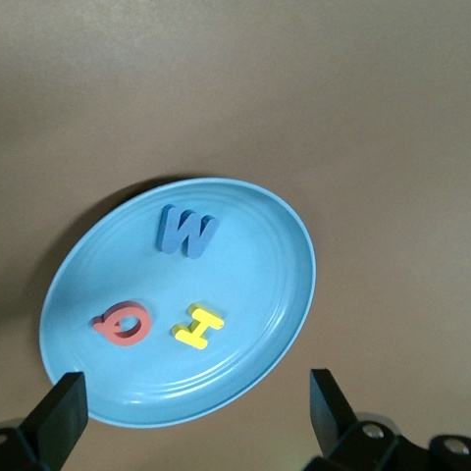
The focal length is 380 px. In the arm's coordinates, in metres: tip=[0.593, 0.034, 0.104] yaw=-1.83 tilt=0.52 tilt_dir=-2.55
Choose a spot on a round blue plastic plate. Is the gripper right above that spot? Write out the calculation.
Round blue plastic plate: pixel (252, 277)
Spot straight below the gripper: (143, 265)
Gap right in the picture ≈ 0.083 m
Gap up in the picture ≈ -0.031 m
Picture right, in the arm's axes = (cos(yaw), sin(yaw)) = (cos(-1.83), sin(-1.83)) = (-0.256, -0.967)
Picture up, in the arm's axes = (-sin(yaw), cos(yaw)) = (0.967, -0.256)
Move = gap right · picture right + gap up · picture up = 0.083 · (-0.256, -0.967) + (-0.031) · (0.967, -0.256) = (-0.051, -0.072) m
Target = tip + move = (0.593, 0.034) + (-0.051, -0.072) = (0.542, -0.038) m
Length of the move = √((-0.051)² + (-0.072)²) = 0.088 m
Lined up (within 0.02 m)? 0.088 ≥ 0.02, so no
